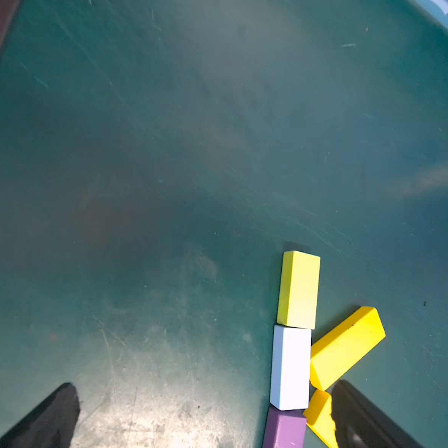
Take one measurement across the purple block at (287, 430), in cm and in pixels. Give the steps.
Real size: about 3.2 cm
Edge pixels: (265, 427), (305, 433)
Size in the image = sqrt((305 - 265)^2 + (433 - 427)^2) = 40 px
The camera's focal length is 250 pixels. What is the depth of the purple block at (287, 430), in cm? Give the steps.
Depth = focal length * real size / size in the image = 250 * 3.2 / 40 = 20.0 cm
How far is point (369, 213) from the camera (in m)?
0.269
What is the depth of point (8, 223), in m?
0.158
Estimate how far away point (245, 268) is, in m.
0.213
